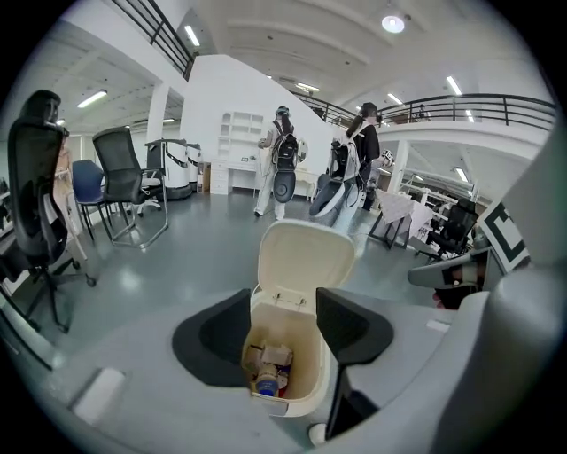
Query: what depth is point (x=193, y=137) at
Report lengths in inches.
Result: 100.7 inches
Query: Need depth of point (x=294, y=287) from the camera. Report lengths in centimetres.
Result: 32.2 centimetres
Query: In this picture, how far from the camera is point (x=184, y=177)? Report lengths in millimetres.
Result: 2090 millimetres
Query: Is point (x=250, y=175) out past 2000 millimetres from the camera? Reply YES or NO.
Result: YES
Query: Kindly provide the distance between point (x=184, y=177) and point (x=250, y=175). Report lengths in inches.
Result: 65.6 inches
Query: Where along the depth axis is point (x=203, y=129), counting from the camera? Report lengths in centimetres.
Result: 252.4 centimetres
